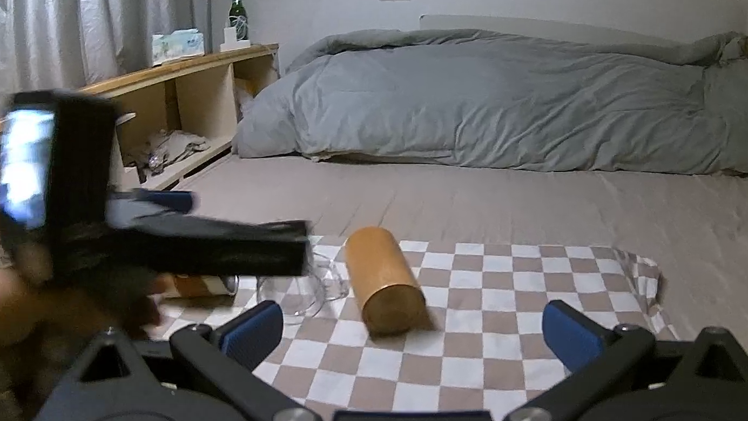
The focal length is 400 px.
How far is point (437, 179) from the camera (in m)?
1.039
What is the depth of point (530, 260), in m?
0.533
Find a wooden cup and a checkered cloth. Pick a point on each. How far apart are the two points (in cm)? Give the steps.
Wooden cup: pixel (387, 291), depth ≈ 39.4 cm
Checkered cloth: pixel (486, 356), depth ≈ 38.0 cm
Difference in the image plane ≈ 12.0 cm
Depth difference = 39.4 − 38.0 = 1.4 cm
Distance = √(difference in the image plane² + depth difference²) = √(12.0² + 1.4²) = 12.1 cm
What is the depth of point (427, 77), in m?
1.175
